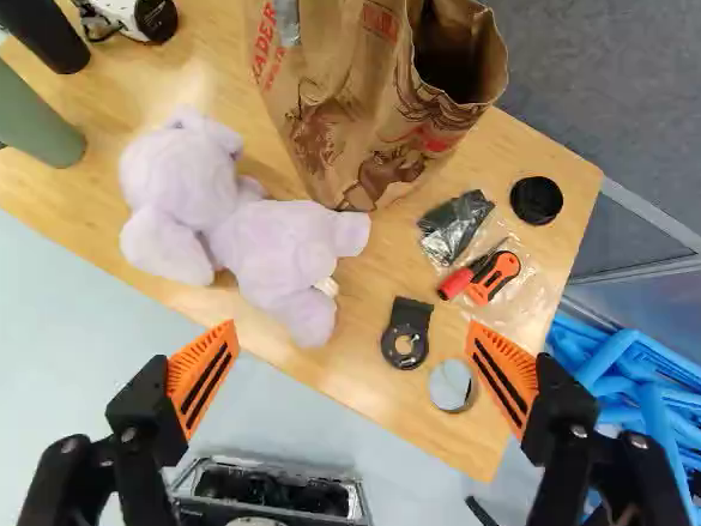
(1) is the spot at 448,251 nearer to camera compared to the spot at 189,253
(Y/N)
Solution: N
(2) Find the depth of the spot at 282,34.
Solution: 323 millimeters
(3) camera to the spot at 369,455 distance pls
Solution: 1077 millimeters
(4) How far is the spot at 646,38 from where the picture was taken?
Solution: 378 millimeters
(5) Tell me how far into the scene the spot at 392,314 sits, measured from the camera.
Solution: 446 millimeters
